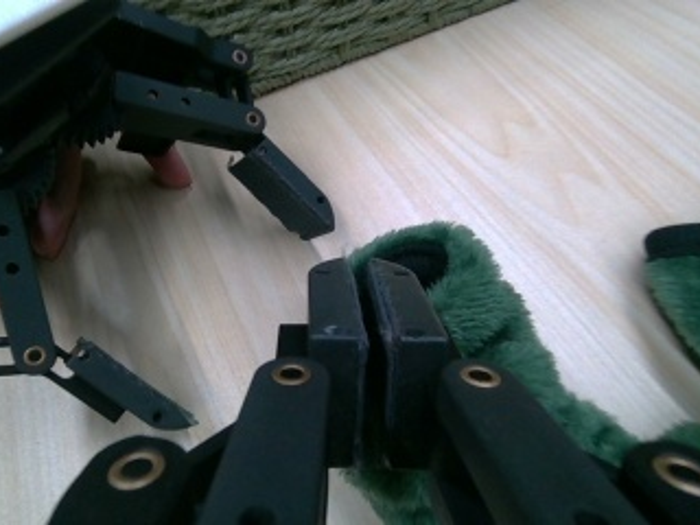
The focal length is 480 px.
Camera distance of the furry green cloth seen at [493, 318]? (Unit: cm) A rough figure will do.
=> Somewhere near 11 centimetres.
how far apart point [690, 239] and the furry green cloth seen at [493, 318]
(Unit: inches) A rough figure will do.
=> Close to 3 inches.
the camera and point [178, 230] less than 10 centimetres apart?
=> no
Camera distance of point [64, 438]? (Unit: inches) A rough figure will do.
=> Roughly 6 inches.
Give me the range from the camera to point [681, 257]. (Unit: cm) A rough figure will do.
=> Its depth is about 16 centimetres.
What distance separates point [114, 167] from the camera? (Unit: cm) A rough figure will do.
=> The depth is 22 centimetres.
